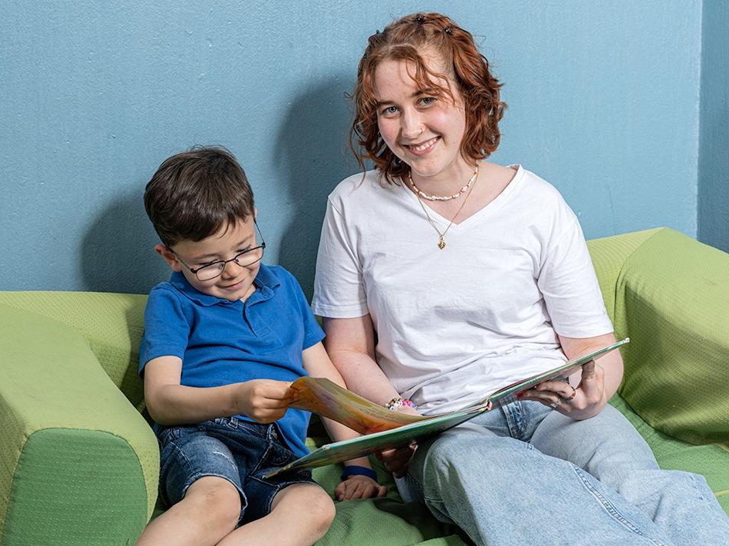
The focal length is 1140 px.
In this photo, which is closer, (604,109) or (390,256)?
(390,256)

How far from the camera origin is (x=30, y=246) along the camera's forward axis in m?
1.96

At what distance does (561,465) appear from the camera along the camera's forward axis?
1.52m

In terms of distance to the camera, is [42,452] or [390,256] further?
[390,256]

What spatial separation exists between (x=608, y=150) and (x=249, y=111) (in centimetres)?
75

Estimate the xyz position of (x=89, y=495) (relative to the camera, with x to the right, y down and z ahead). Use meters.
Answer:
(-0.33, 0.27, 1.39)

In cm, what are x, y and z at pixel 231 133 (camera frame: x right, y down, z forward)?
(-24, -25, 204)

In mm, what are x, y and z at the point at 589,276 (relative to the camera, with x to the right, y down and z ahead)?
(365, 5, 1837)

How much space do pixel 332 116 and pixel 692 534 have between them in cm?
103

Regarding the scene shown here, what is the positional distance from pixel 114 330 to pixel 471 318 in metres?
0.57

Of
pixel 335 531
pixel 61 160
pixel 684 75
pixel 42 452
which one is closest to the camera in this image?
pixel 42 452

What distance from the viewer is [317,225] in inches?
84.0

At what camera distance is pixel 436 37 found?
1794 mm

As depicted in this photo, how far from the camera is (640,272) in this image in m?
2.05

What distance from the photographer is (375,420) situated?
1434mm

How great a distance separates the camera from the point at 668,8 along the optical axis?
2.28 metres

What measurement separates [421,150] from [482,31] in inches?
19.8

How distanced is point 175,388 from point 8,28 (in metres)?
0.68

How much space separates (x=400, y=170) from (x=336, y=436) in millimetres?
450

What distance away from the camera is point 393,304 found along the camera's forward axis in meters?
1.83

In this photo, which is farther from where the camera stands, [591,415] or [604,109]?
[604,109]

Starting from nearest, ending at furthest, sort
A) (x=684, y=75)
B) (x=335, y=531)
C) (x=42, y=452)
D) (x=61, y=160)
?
(x=42, y=452), (x=335, y=531), (x=61, y=160), (x=684, y=75)

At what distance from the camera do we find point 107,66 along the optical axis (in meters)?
1.94
